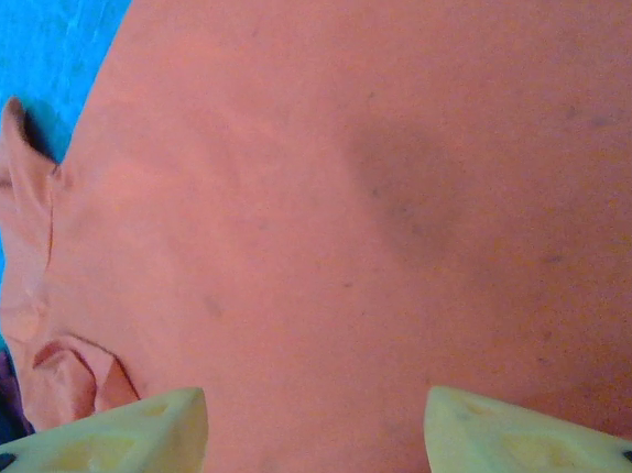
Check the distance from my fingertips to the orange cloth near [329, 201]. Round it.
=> About 7 cm.
